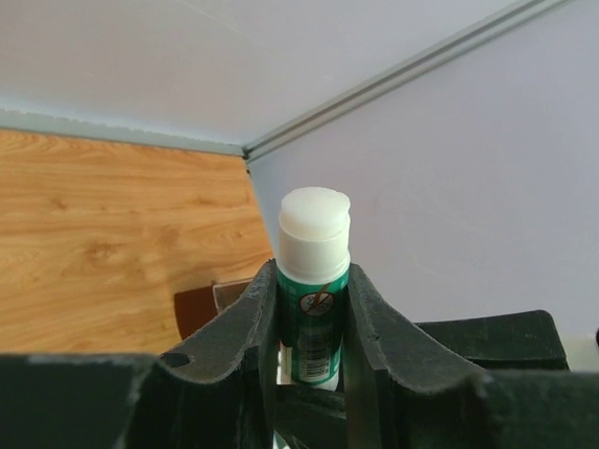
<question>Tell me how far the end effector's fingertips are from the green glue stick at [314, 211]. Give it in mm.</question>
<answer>The green glue stick at [314, 211] is 48 millimeters away.</answer>
